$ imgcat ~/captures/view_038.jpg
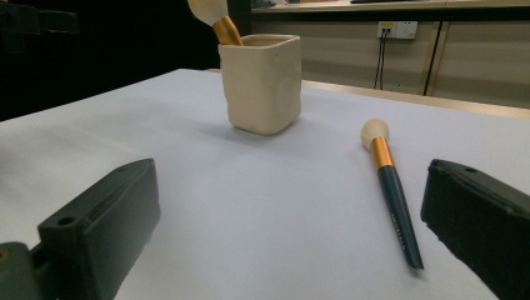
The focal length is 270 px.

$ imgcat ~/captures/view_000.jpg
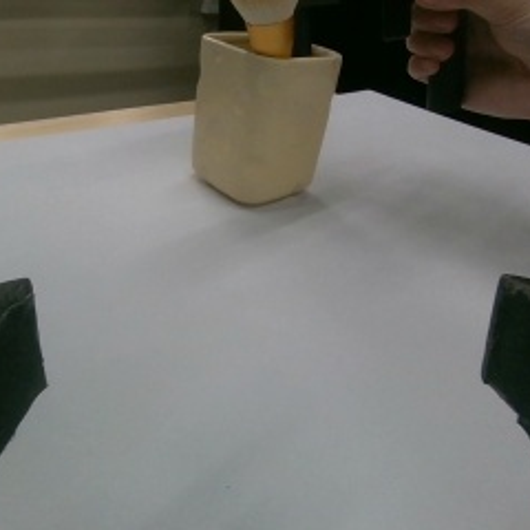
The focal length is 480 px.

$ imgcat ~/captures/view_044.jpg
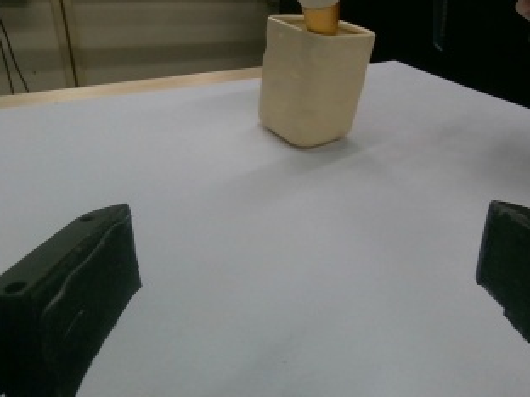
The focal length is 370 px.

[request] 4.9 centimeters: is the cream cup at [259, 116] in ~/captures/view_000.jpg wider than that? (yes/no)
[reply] Yes
